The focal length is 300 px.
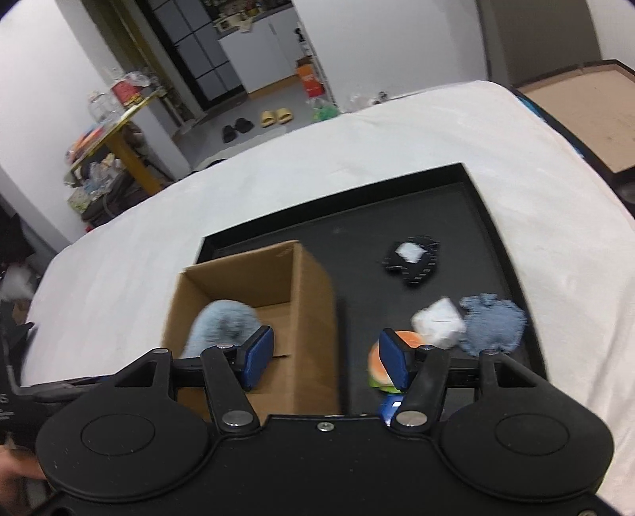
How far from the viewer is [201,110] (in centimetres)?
290.3

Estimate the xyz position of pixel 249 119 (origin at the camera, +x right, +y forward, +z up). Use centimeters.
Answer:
(-61.7, 215.7, 115.7)

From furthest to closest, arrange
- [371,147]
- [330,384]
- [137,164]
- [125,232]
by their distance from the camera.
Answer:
[137,164]
[125,232]
[371,147]
[330,384]

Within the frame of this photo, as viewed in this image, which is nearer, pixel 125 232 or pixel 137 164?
pixel 125 232

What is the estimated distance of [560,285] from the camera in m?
0.247

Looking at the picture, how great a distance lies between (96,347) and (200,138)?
7.950ft

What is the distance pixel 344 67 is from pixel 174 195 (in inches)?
44.81

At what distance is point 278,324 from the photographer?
34.0cm

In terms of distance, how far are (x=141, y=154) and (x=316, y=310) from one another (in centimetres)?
178.0

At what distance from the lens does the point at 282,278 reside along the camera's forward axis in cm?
32.3

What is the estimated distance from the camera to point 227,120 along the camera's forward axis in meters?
2.379

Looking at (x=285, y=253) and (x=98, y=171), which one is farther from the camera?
(x=98, y=171)

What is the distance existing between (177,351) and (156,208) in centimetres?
60.7

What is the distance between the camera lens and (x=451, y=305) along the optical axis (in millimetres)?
271

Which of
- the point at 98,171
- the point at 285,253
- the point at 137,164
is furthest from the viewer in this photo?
the point at 98,171

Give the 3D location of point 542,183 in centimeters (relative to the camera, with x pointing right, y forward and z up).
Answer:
(30.8, 32.8, 11.1)

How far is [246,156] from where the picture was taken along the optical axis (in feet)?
2.269

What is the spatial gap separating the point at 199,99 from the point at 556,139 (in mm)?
3528

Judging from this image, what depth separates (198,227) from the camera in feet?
1.892

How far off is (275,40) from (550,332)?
2.782 meters

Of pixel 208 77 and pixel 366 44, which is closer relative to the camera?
pixel 366 44

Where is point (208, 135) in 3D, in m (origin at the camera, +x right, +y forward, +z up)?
(-1.038, 2.331, 1.126)

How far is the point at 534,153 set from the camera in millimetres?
363
